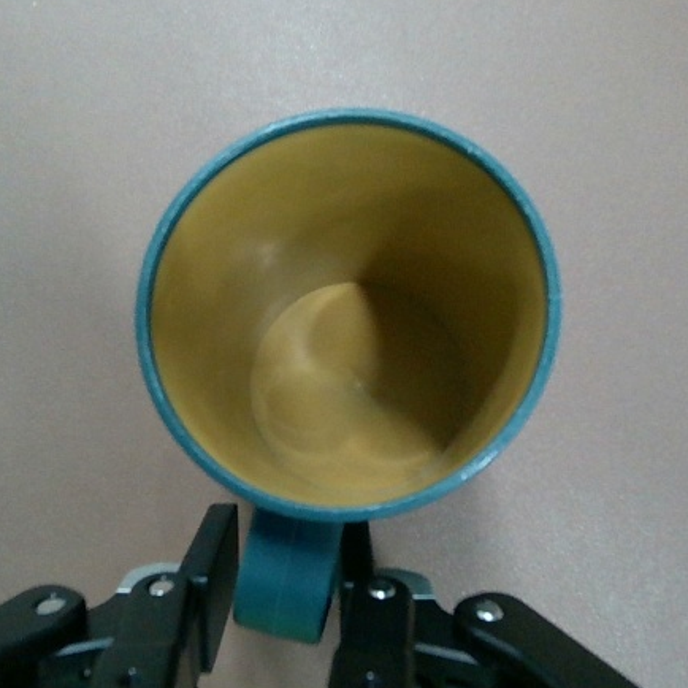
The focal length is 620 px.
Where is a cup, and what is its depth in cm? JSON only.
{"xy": [349, 289], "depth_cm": 21.3}
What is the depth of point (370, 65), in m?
0.239
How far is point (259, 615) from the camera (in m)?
0.117
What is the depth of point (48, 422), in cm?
21.1
